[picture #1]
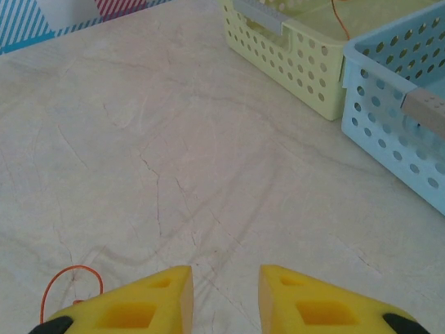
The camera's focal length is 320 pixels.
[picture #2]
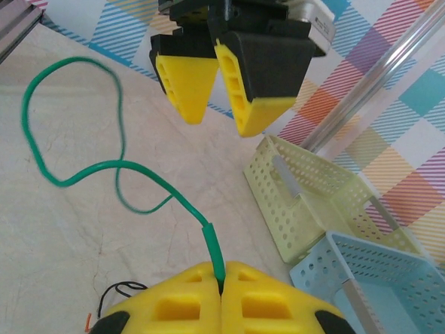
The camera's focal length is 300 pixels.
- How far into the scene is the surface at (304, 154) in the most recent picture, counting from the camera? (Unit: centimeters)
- Roughly 56 cm.
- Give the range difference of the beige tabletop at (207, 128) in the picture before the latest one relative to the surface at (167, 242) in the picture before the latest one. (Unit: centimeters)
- Roughly 8 cm farther from the camera.
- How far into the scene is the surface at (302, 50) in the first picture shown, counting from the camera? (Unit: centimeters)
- About 27 cm from the camera.
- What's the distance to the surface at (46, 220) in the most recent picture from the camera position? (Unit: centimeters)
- That's 25 cm.
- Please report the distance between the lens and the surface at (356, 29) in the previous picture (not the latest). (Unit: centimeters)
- Around 40 cm.
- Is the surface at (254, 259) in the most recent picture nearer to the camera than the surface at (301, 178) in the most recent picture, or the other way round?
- The surface at (254, 259) in the most recent picture.
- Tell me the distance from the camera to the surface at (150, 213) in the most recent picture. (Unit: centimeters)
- About 33 cm from the camera.
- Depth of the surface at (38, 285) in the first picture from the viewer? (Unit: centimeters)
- About 23 cm from the camera.
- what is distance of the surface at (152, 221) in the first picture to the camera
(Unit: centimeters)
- Depth: 25 cm.
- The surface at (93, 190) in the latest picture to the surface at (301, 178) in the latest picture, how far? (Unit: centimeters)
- About 42 cm.
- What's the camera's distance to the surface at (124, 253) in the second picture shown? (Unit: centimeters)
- Depth: 27 cm.
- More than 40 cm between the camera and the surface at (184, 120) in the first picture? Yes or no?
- no
